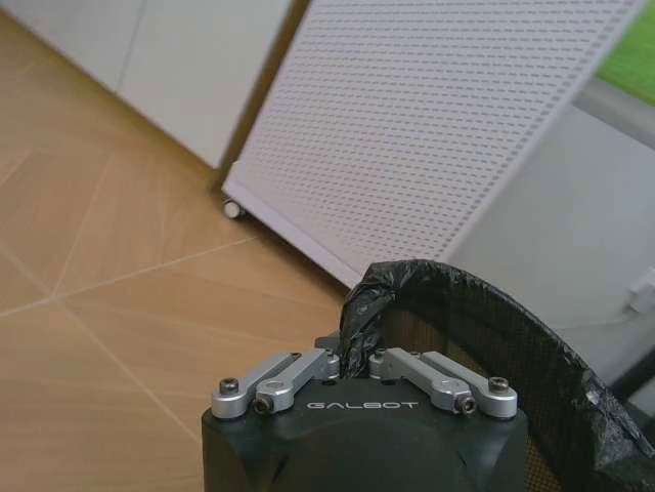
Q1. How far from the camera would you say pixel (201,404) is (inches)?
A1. Estimated at 21.7 inches.

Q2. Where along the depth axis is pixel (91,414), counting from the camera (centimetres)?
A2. Maybe 46.9 centimetres.

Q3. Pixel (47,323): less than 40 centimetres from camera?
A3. No.

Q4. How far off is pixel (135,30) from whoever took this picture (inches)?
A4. 42.0 inches from the camera.

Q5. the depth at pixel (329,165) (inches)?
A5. The depth is 35.5 inches.

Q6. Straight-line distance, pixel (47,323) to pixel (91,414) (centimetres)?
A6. I get 15.3 centimetres.

